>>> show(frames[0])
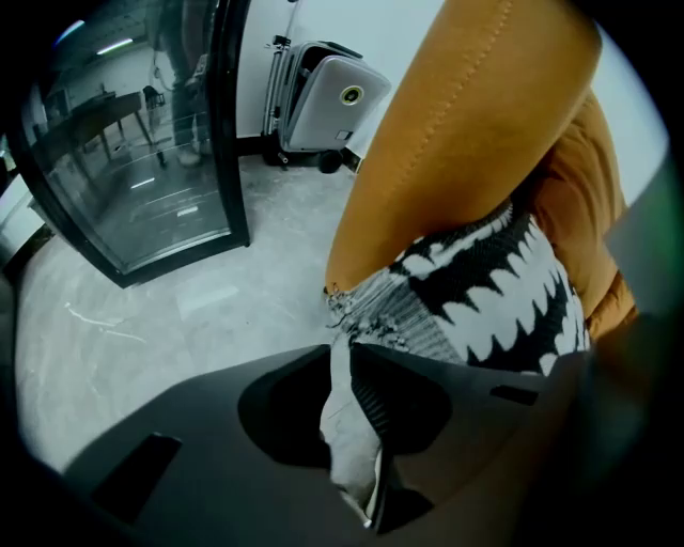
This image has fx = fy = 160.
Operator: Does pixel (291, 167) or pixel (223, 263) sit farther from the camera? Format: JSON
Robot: {"value": "pixel (291, 167)"}
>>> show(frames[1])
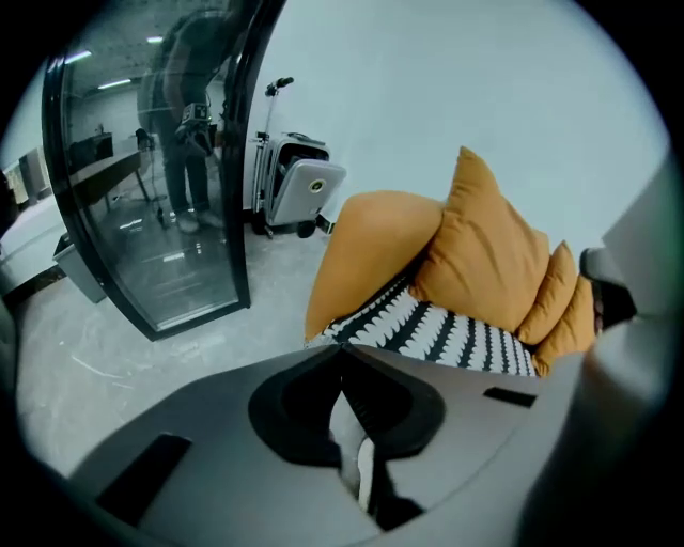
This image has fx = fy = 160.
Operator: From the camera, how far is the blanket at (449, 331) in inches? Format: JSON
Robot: {"value_in": 10.7}
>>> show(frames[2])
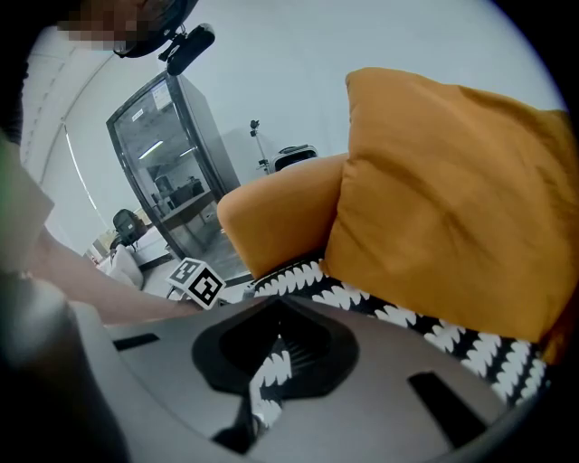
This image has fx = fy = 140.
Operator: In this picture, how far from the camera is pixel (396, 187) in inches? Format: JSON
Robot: {"value_in": 4.6}
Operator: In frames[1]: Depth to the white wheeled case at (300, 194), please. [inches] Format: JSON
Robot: {"value_in": 26.2}
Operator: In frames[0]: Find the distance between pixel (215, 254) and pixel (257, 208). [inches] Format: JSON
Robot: {"value_in": 8.7}
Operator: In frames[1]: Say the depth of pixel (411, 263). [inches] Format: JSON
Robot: {"value_in": 13.4}
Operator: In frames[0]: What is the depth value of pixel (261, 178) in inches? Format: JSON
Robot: {"value_in": 23.3}
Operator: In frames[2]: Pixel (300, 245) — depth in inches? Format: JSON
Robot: {"value_in": 10.1}
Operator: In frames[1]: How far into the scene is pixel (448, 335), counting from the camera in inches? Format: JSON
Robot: {"value_in": 10.4}
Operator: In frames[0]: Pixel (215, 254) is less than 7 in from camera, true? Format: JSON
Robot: {"value": false}
